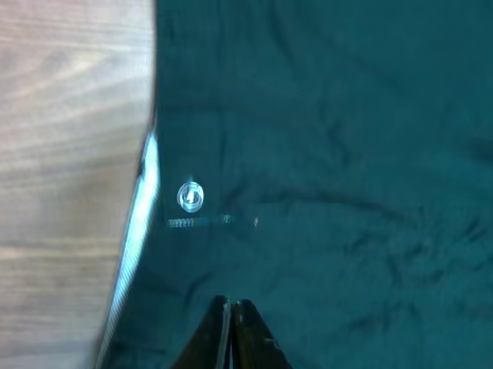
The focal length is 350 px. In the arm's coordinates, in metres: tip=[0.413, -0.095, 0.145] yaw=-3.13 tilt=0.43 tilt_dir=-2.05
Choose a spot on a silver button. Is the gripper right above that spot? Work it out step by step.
Silver button: pixel (192, 194)
Where the gripper would land: (188, 222)
Error right in the image ~ 0.002 m
Error up in the image ~ 0.020 m
Image right, in the arm's axes = (cos(yaw), sin(yaw)) = (cos(-3.13), sin(-3.13)) = (-1.000, -0.012)
Image up, in the arm's axes = (-sin(yaw), cos(yaw)) = (0.012, -1.000)
Move = error right * image right + error up * image up = 0.002 * (-1.000, -0.012) + 0.020 * (0.012, -1.000) = (-0.002, -0.020) m
Goal = tip + move = (0.413, -0.095) + (-0.002, -0.020) = (0.411, -0.115) m
Distance to move = sqrt((-0.002)**2 + (-0.020)**2) = 0.02010 m
Lined up (within 0.02 m)? 0.02010 >= 0.02, so no
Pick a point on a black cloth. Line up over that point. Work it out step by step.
Black cloth: pixel (365, 116)
Where the gripper would land: (188, 222)
Error right in the image ~ 0.134 m
Error up in the image ~ 0.077 m
Image right, in the arm's axes = (cos(yaw), sin(yaw)) = (cos(-3.13), sin(-3.13)) = (-1.000, -0.012)
Image up, in the arm's axes = (-sin(yaw), cos(yaw)) = (0.012, -1.000)
Move = error right * image right + error up * image up = 0.134 * (-1.000, -0.012) + 0.077 * (0.012, -1.000) = (-0.133, -0.079) m
Goal = tip + move = (0.413, -0.095) + (-0.133, -0.079) = (0.280, -0.174) m
Distance to move = sqrt((-0.133)**2 + (-0.079)**2) = 0.155 m
Lined up before moving (within 0.02 m)? 0.155 >= 0.02, so no
